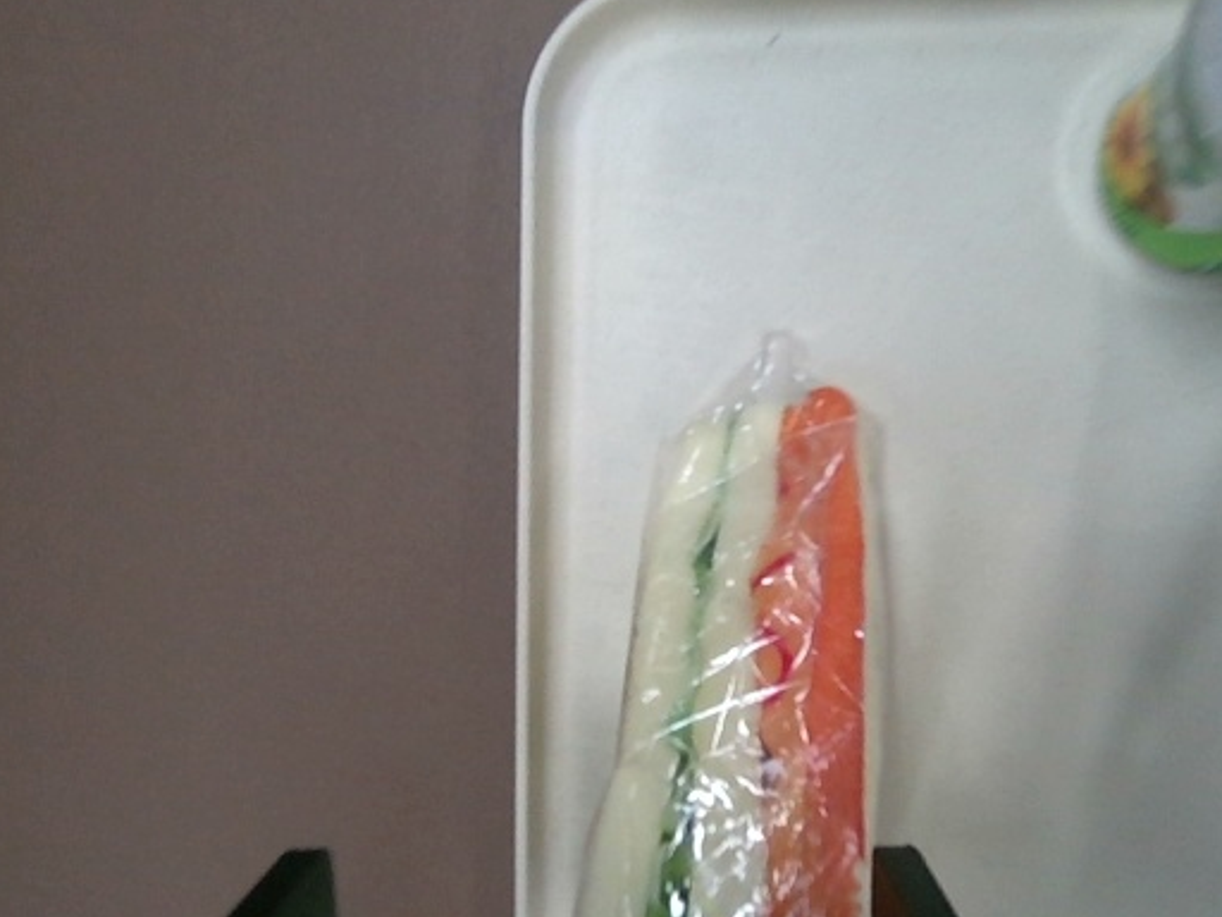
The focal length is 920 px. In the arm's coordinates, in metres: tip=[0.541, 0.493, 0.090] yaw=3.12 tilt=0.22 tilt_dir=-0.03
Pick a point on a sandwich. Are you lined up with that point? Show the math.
Sandwich: pixel (738, 741)
Going straight down, the gripper lands at: (620, 842)
Error right in the picture ≈ 0.019 m
Error up in the picture ≈ 0.014 m
Picture right, in the arm's axes = (cos(yaw), sin(yaw)) = (cos(3.12), sin(3.12)) = (-1.000, 0.022)
Picture up, in the arm's axes = (-sin(yaw), cos(yaw)) = (-0.022, -1.000)
Move = error right * picture right + error up * picture up = 0.019 * (-1.000, 0.022) + 0.014 * (-0.022, -1.000) = (-0.019, -0.014) m
New position = tip + move = (0.541, 0.493) + (-0.019, -0.014) = (0.522, 0.479) m
Length of the move = sqrt((-0.019)^2 + (-0.014)^2) = 0.024 m
Lined up (within 0.02 m)? 0.024 >= 0.02, so no
